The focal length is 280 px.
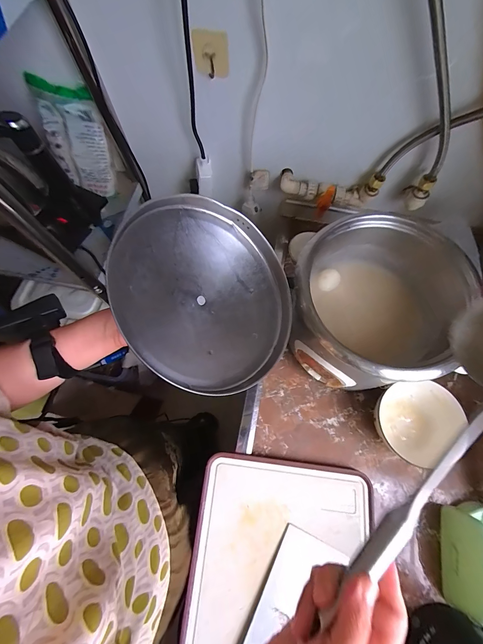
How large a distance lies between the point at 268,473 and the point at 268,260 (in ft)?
1.25

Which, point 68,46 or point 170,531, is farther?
point 68,46

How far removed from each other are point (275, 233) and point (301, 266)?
1.133 feet

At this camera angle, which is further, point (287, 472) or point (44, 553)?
point (287, 472)

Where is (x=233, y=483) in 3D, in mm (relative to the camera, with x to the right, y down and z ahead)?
(-15, 292, 502)

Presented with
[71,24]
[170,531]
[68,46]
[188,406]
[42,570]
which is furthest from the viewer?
[188,406]

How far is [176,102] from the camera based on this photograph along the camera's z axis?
2.724 ft

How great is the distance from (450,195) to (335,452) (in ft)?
1.82

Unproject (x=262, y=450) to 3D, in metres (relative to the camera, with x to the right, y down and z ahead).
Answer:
(0.040, 0.249, 0.535)

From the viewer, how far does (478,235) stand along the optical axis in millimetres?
657

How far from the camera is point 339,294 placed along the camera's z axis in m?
0.53

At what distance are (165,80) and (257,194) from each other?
1.312ft

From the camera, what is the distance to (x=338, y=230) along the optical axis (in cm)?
45.7

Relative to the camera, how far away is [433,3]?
330 millimetres

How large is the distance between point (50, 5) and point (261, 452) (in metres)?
0.83

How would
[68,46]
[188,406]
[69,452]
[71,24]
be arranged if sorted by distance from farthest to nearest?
1. [188,406]
2. [68,46]
3. [71,24]
4. [69,452]

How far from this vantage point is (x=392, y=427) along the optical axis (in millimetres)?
535

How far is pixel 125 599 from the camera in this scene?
305mm

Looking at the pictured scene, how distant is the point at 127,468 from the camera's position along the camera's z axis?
38.3 centimetres

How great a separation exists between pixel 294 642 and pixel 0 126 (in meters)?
0.74

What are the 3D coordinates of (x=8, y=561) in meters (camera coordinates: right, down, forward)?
(-0.151, 0.155, 0.179)

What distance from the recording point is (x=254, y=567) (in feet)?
1.51

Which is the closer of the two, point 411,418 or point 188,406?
point 411,418
